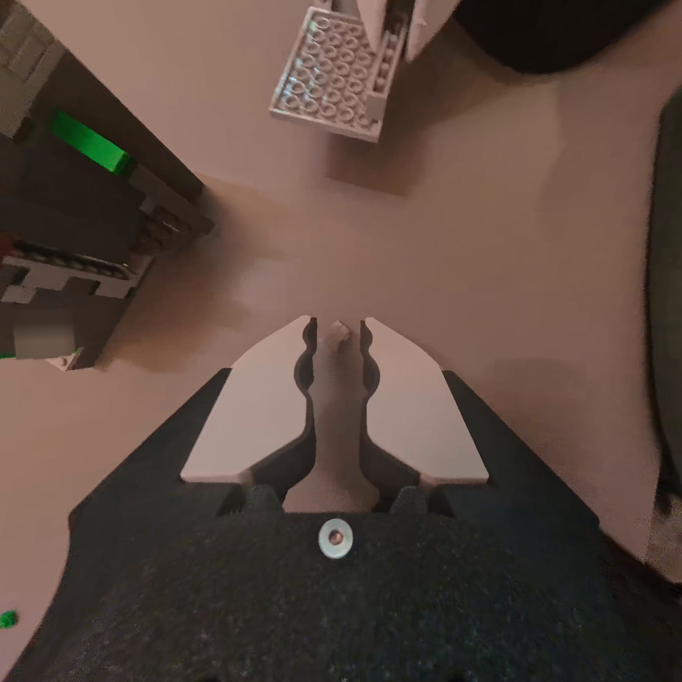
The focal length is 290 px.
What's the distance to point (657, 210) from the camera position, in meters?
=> 0.150 m
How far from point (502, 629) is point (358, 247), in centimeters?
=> 15.7 cm
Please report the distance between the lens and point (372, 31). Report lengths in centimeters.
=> 12.1 cm
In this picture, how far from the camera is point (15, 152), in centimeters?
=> 9.0 cm
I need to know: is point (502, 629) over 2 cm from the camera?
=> yes
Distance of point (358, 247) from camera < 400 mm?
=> yes
